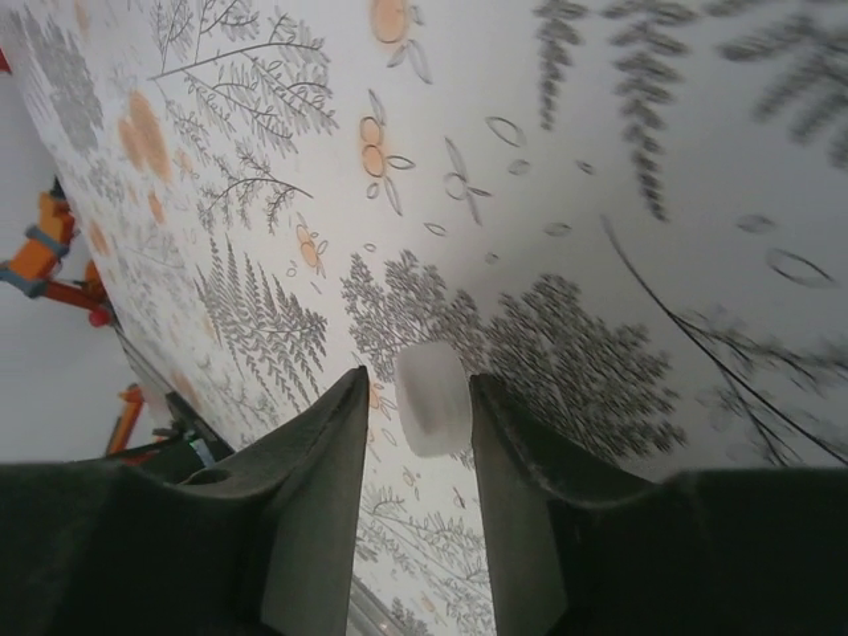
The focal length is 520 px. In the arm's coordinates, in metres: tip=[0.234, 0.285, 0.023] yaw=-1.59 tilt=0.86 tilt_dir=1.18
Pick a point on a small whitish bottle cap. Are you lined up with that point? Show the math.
Small whitish bottle cap: pixel (431, 384)
Going straight down, the gripper lands at: (421, 382)
Offset right in the picture ≈ 0.003 m
Offset up in the picture ≈ 0.000 m
Picture right, in the arm's axes = (cos(yaw), sin(yaw)) = (cos(-1.59), sin(-1.59)) = (-0.019, -1.000)
Picture up, in the arm's axes = (-sin(yaw), cos(yaw)) = (1.000, -0.019)
Move = offset right × picture right + offset up × picture up = 0.003 × (-0.019, -1.000) + 0.000 × (1.000, -0.019) = (0.000, -0.003) m
New position = tip + move = (0.234, 0.285) + (0.000, -0.003) = (0.234, 0.282) m
Length of the move = √(0.000² + (-0.003)²) = 0.003 m
Lined up (within 0.02 m)? 0.003 < 0.02, so yes
